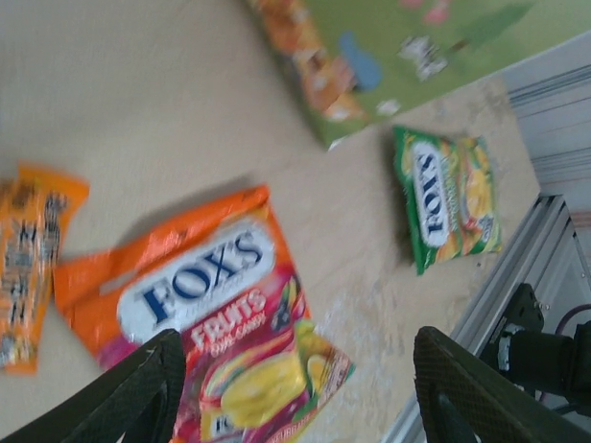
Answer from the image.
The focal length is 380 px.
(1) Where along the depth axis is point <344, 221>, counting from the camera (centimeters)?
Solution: 31.0 centimeters
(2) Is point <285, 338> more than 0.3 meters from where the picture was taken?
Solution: nope
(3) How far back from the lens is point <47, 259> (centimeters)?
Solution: 17.5 centimeters
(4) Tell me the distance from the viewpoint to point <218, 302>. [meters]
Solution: 0.211 meters
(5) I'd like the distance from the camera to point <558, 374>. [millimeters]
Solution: 379 millimeters
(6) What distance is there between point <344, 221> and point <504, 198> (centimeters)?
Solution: 28.9 centimeters
